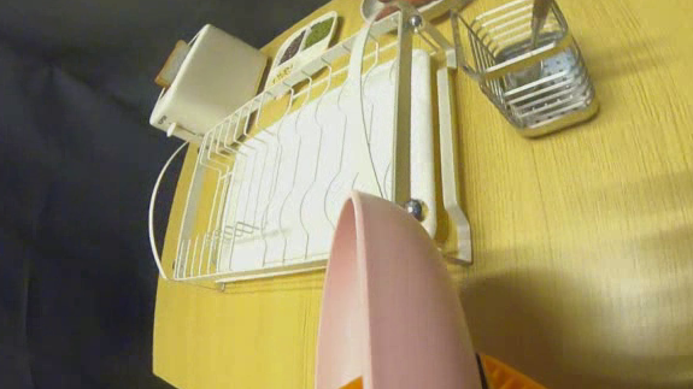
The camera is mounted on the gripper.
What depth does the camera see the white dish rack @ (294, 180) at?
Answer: 47.0 centimeters
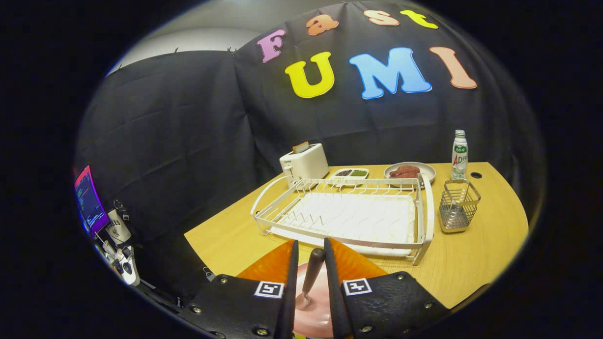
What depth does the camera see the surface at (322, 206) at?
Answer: 46.7 centimeters
